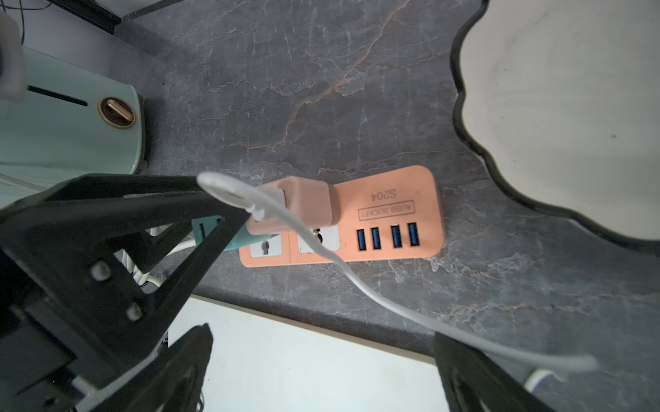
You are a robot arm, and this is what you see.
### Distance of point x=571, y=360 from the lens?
11.9 centimetres

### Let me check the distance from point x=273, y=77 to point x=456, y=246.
21.3 centimetres

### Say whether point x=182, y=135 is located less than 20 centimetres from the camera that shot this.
No

